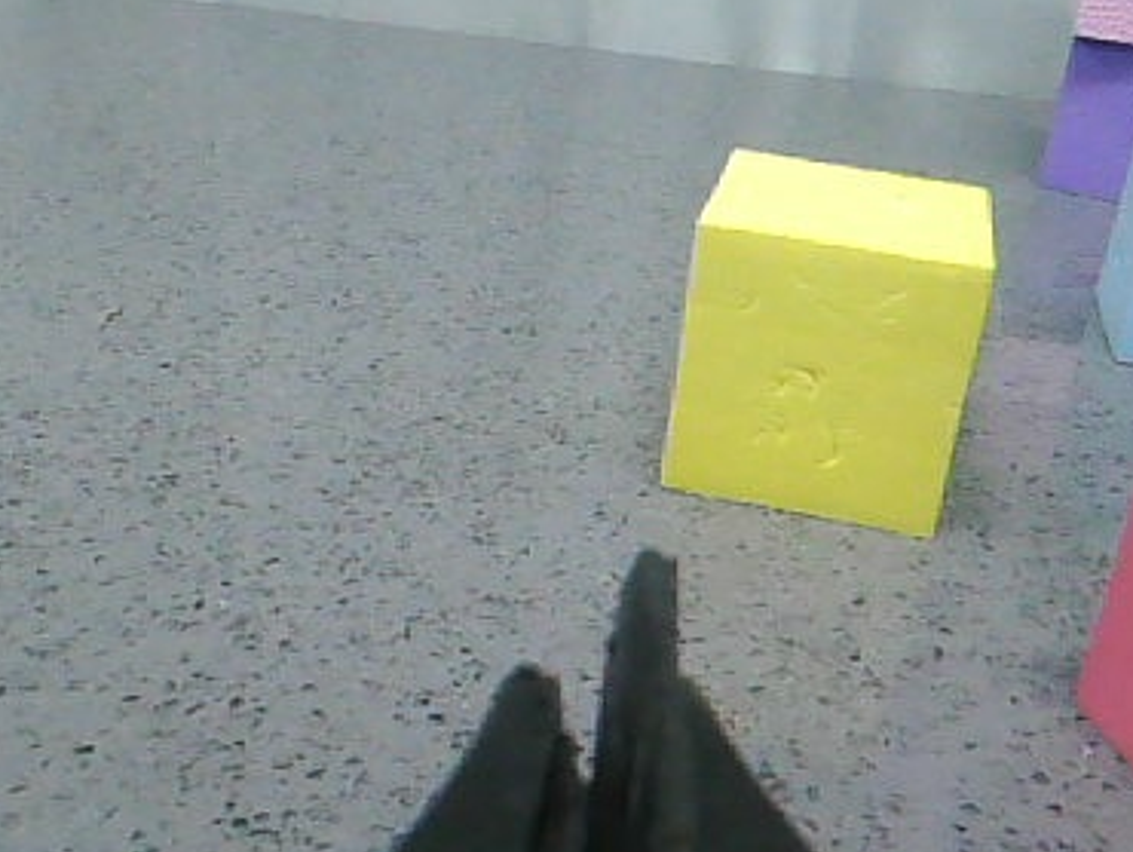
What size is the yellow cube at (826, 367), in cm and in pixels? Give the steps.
Real size ≈ 8.0 cm
Opposite edges: (802, 512), (859, 170)
Size in the image = √((859 − 802)² + (512 − 170)²) = 347 px
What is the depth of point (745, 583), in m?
0.295
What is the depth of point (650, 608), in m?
0.129
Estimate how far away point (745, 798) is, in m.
0.099
